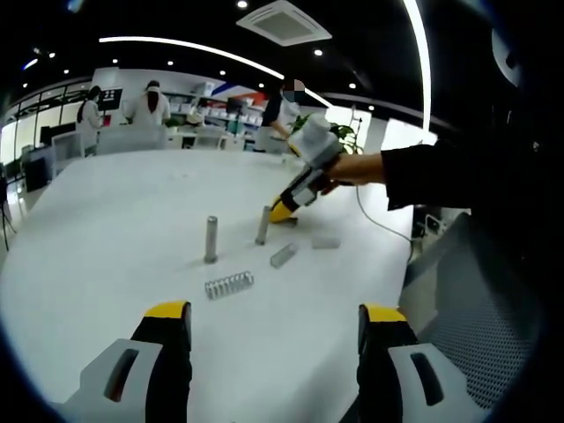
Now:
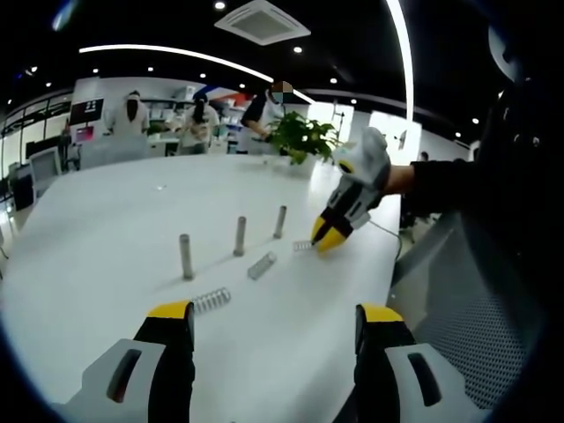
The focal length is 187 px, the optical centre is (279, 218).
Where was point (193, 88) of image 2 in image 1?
[212, 85]
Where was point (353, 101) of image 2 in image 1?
[371, 108]
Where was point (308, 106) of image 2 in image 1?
[326, 109]
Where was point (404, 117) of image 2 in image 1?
[421, 127]
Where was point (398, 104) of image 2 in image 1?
[416, 113]
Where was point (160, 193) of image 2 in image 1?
[180, 181]
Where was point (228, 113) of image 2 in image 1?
[246, 111]
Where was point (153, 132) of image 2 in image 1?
[171, 125]
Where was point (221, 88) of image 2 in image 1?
[240, 86]
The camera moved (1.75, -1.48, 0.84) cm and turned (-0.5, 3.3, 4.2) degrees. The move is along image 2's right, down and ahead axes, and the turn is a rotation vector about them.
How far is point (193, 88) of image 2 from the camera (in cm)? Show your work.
In image 1: (212, 85)
Lens distortion: too large to triangulate
Depth by eye ≈ 347.1 cm
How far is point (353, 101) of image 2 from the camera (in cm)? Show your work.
In image 1: (371, 108)
Lens distortion: too large to triangulate
Depth by eye ≈ 404.3 cm
